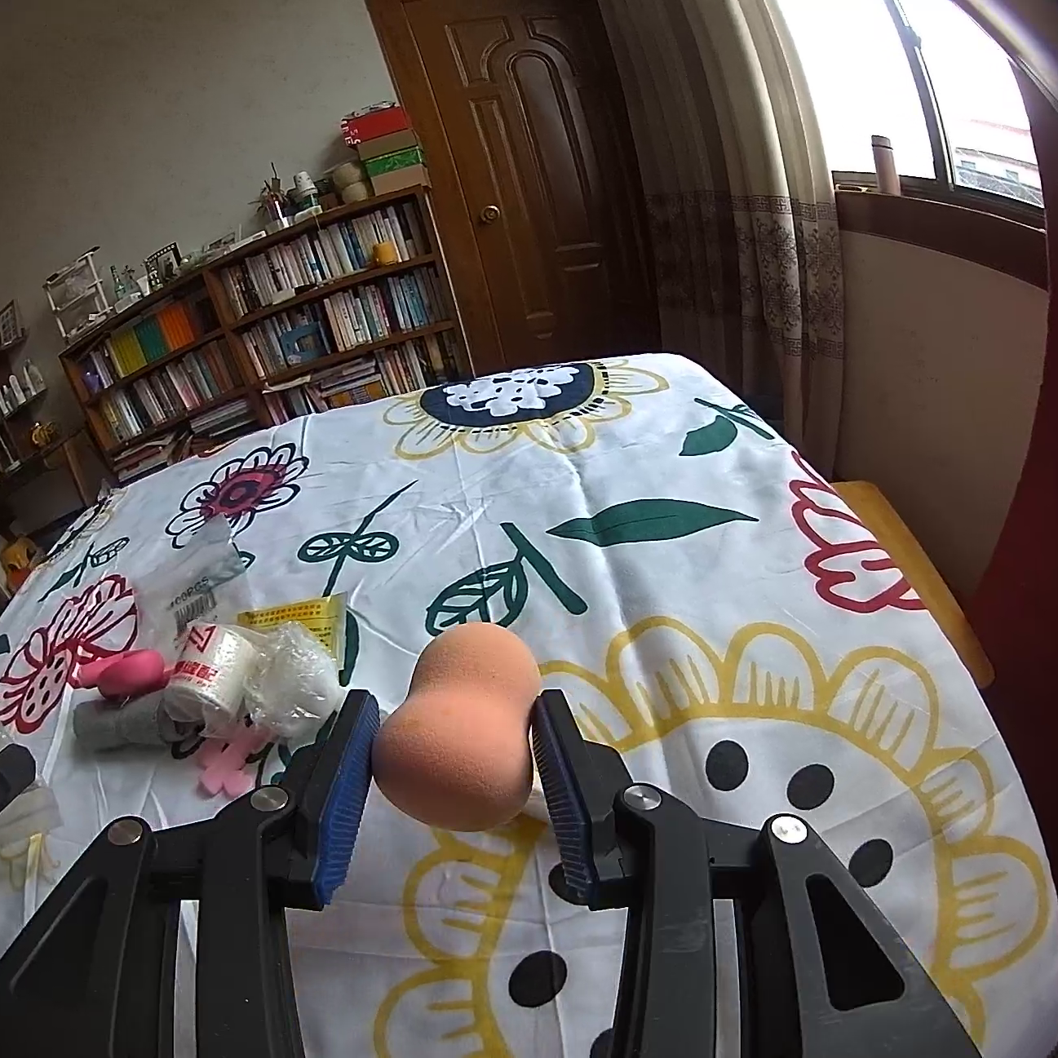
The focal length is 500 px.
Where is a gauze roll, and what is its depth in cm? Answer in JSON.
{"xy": [212, 667], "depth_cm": 19.9}
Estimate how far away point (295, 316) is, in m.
1.579
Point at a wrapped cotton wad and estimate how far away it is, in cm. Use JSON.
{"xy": [294, 692], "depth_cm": 18.8}
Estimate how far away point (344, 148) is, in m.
1.281
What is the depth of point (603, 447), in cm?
32.0
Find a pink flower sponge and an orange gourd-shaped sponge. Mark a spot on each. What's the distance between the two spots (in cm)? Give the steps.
Pink flower sponge: at (228, 765), depth ~ 19.6 cm
Orange gourd-shaped sponge: at (465, 724), depth ~ 10.2 cm
Offset across the image ~ 11.7 cm
Depth offset = 19.6 - 10.2 = 9.4 cm
Straight-line distance = sqrt(offset across the image**2 + depth offset**2) = sqrt(11.7**2 + 9.4**2) = 15.0 cm
